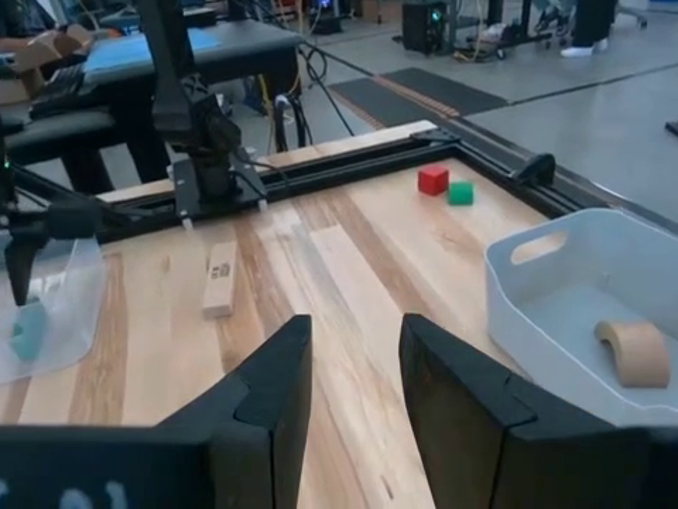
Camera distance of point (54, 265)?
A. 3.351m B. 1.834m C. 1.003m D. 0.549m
D. 0.549m
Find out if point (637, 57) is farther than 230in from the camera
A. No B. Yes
A. No
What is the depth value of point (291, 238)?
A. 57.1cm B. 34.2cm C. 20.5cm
A. 57.1cm
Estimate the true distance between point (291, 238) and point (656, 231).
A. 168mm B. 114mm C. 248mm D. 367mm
D. 367mm
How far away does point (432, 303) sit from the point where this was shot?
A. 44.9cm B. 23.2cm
A. 44.9cm
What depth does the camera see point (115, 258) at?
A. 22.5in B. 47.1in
A. 22.5in
